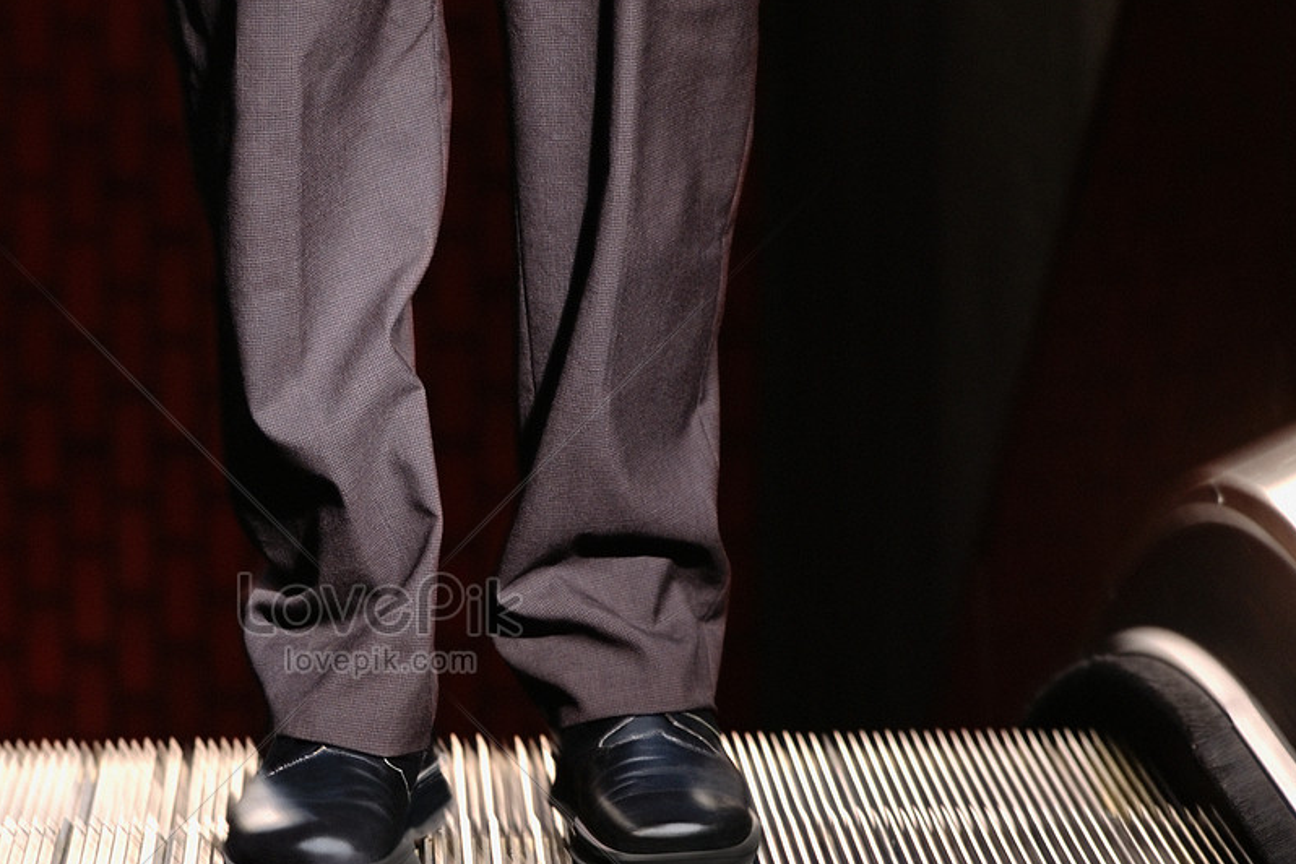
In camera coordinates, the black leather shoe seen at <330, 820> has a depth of 4.9 ft.
